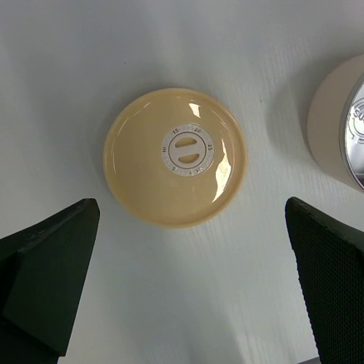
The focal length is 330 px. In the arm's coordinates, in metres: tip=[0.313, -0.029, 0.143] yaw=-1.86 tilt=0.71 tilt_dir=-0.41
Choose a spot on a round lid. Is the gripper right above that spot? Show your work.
Round lid: pixel (175, 158)
Going straight down, the gripper lands at: (176, 165)
Offset right in the image ≈ -0.001 m
Offset up in the image ≈ 0.006 m
Image right, in the arm's axes = (cos(yaw), sin(yaw)) = (cos(-1.86), sin(-1.86)) = (-0.285, -0.958)
Image up, in the arm's axes = (-sin(yaw), cos(yaw)) = (0.958, -0.285)
Move = offset right · image right + offset up · image up = -0.001 · (-0.285, -0.958) + 0.006 · (0.958, -0.285) = (0.006, -0.001) m
Target = tip + move = (0.313, -0.029) + (0.006, -0.001) = (0.319, -0.030) m
Length of the move = √(0.006² + (-0.001)²) = 0.006 m
Lined up (within 0.02 m)? 0.006 < 0.02, so yes
